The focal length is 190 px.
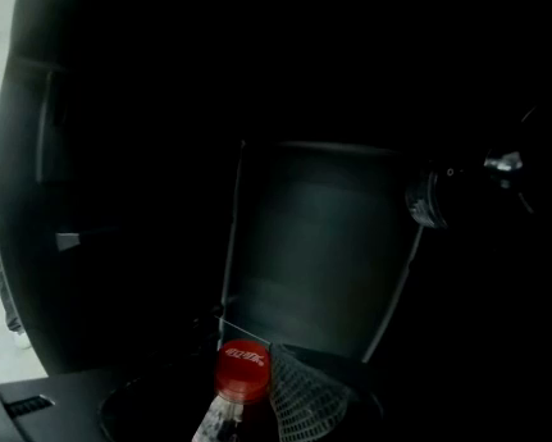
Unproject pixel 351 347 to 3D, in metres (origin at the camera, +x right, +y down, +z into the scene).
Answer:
(0.129, 0.197, 0.265)

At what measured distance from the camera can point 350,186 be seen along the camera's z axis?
10.43 inches

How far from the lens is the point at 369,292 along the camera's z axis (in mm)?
257

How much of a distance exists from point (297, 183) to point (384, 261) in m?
0.165

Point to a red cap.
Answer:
(242, 370)

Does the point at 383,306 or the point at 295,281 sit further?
the point at 295,281

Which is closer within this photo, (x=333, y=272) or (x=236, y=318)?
(x=333, y=272)

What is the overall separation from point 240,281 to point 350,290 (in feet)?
0.636

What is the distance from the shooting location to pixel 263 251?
324 millimetres

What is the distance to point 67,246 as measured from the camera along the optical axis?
4.37 inches

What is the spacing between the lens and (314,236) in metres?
0.288

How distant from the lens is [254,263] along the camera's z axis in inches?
13.05

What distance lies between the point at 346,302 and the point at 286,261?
0.370 feet

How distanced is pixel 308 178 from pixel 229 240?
0.575 ft

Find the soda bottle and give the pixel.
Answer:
[232,434]

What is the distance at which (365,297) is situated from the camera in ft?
0.850

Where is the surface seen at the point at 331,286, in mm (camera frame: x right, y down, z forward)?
(85, 96, 280)

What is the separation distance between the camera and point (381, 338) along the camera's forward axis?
24.2cm

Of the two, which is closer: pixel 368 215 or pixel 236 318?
pixel 368 215
